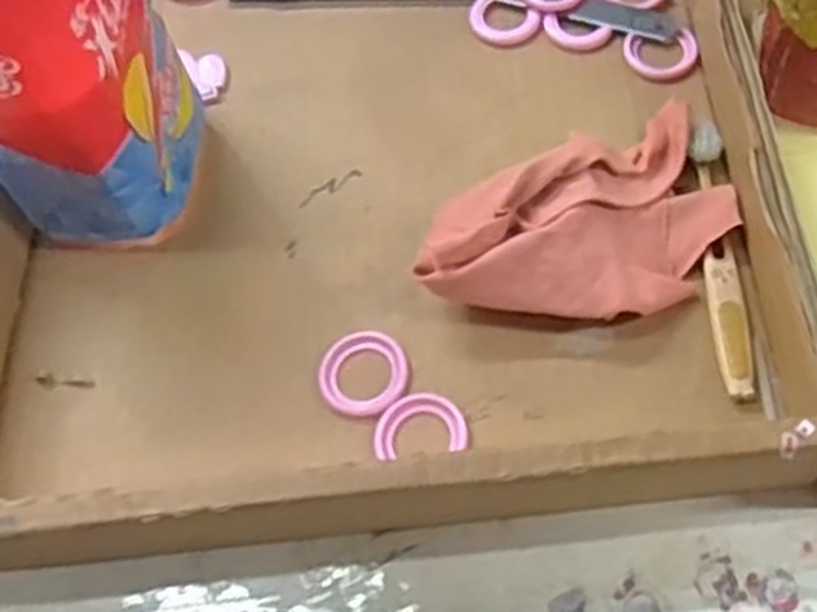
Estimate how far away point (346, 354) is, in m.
0.430
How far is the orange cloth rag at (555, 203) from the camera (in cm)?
44.4
